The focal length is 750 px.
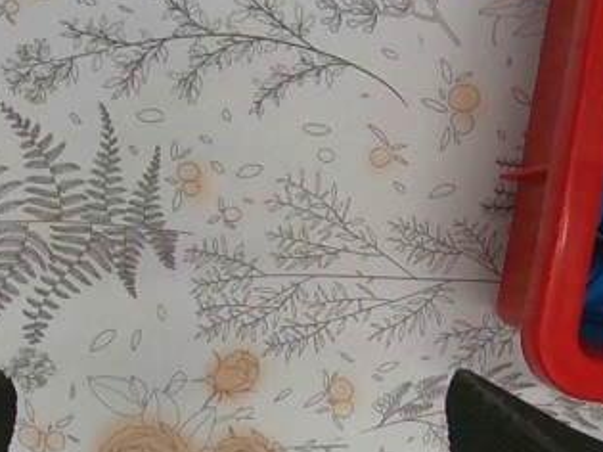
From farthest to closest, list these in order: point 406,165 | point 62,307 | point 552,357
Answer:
point 406,165
point 62,307
point 552,357

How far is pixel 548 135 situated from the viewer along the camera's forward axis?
0.966 ft

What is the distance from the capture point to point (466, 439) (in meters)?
0.137

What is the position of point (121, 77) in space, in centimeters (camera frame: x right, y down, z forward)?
(-7.2, -5.9, 30.0)

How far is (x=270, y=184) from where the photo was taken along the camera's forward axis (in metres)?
0.308

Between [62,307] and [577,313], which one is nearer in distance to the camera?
[577,313]

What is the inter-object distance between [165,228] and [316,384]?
0.293 feet

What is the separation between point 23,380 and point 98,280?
0.166 ft

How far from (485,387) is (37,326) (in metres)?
0.212

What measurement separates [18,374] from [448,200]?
190 millimetres

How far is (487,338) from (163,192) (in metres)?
0.148

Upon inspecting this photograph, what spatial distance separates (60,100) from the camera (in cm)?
29.6

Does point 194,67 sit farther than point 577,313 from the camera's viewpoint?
Yes

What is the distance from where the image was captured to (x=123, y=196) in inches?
11.77

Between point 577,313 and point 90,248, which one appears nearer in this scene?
point 577,313

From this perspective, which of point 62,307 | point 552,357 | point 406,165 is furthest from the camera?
point 406,165

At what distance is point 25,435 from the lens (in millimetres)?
291

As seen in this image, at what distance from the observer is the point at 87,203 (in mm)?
297

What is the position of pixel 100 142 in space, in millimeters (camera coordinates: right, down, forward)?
(-80, -33, 298)

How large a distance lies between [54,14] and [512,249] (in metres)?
0.205

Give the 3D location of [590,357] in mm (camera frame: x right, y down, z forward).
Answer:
(92, 43, 247)

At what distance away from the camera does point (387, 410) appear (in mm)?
314

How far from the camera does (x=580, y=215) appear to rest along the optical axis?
245 mm
